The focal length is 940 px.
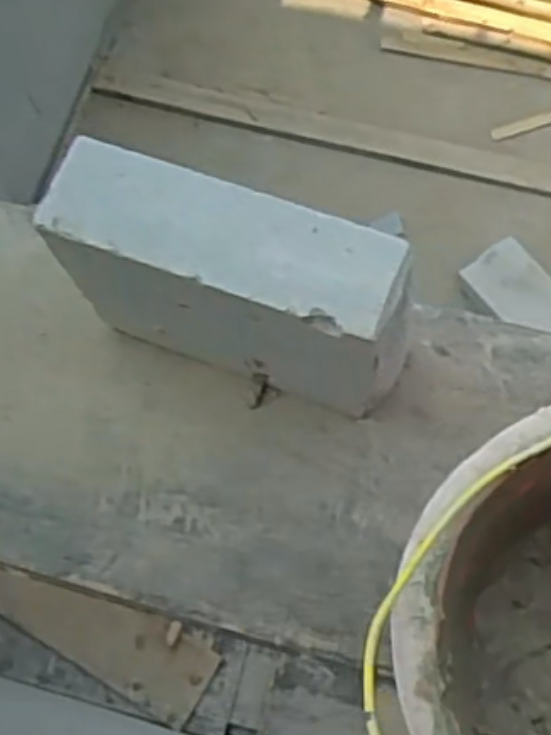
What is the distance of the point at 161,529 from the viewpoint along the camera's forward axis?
29.50 inches

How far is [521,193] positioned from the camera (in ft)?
9.211

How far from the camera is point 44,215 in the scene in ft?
2.042

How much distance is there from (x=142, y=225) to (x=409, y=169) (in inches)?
90.69

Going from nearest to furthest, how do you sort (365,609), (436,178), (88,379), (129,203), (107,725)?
(129,203) → (365,609) → (88,379) → (107,725) → (436,178)

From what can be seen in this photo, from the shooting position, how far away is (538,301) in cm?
256.4

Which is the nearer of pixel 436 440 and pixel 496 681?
pixel 496 681

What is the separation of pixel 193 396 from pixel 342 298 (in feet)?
0.794

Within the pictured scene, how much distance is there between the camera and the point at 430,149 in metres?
2.838

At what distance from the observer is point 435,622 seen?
537 mm

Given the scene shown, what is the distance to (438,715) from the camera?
519 mm

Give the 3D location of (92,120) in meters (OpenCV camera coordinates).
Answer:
(-0.552, -0.744, 2.831)

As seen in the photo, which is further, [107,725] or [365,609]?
[107,725]

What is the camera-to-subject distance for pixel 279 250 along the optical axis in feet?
1.959

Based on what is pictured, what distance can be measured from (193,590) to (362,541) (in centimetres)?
13.5

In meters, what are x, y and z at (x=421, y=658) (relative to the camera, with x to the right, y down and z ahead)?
(0.082, 0.162, 0.531)

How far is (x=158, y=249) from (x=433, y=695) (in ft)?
1.039

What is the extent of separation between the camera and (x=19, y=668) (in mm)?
2253

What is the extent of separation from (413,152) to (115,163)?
2.328m

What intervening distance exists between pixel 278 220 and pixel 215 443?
9.39 inches

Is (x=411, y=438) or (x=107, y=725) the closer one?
(x=411, y=438)

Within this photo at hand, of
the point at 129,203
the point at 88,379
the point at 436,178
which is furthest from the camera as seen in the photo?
the point at 436,178

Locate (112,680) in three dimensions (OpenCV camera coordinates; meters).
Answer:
(-0.377, 0.725, 2.249)
